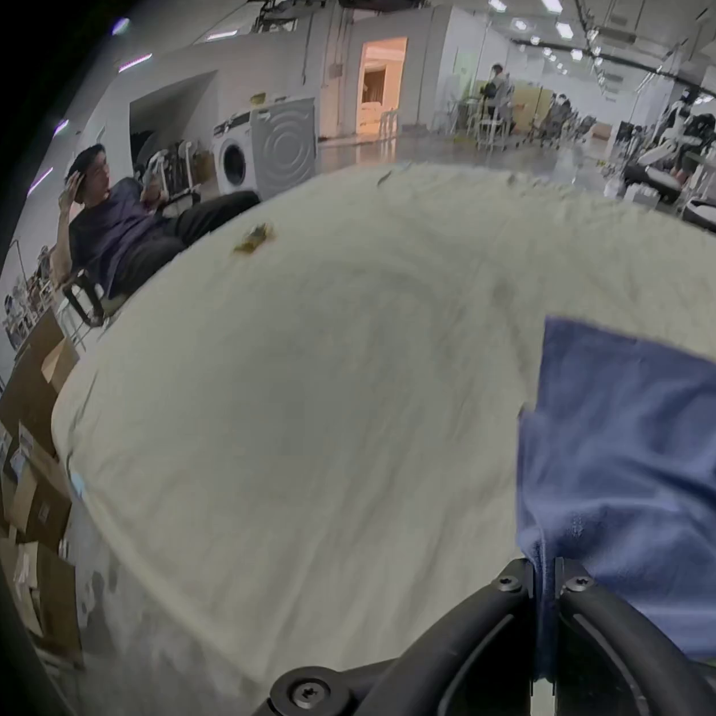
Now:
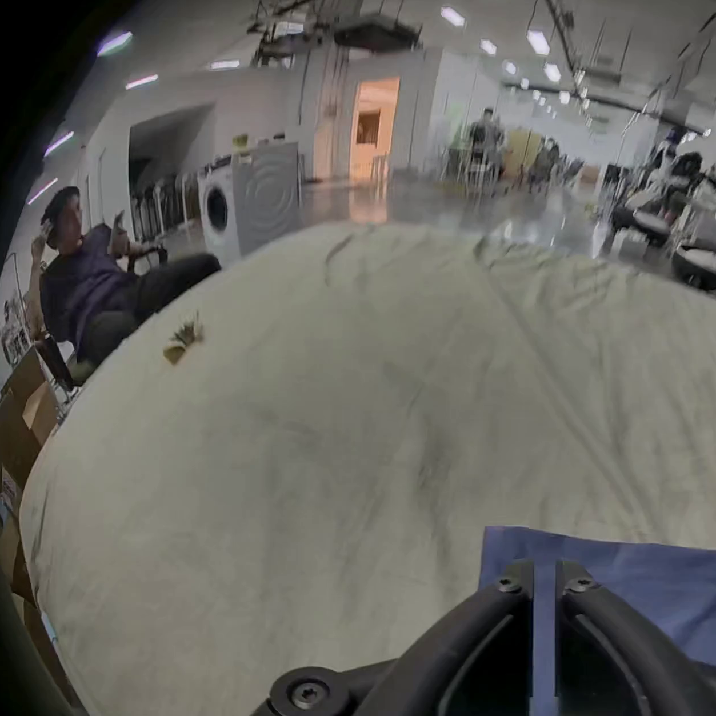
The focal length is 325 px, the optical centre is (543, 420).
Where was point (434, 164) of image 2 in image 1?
[443, 119]
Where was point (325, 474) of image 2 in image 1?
[418, 296]
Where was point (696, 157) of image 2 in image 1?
[709, 118]
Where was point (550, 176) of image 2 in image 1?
[561, 131]
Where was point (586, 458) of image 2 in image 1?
[610, 302]
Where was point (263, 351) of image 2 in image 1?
[341, 238]
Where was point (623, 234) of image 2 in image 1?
[634, 189]
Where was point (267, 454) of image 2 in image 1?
[363, 289]
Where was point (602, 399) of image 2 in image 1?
[619, 275]
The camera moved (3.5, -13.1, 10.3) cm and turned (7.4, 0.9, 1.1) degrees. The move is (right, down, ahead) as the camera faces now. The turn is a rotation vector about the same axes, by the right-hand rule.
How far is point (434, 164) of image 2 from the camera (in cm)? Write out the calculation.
In image 1: (443, 119)
Lens distortion: too large to triangulate
Estimated depth ≈ 468.4 cm
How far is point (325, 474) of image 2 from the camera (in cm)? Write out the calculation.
In image 1: (418, 296)
Lens distortion: too large to triangulate
Estimated depth ≈ 22.2 cm
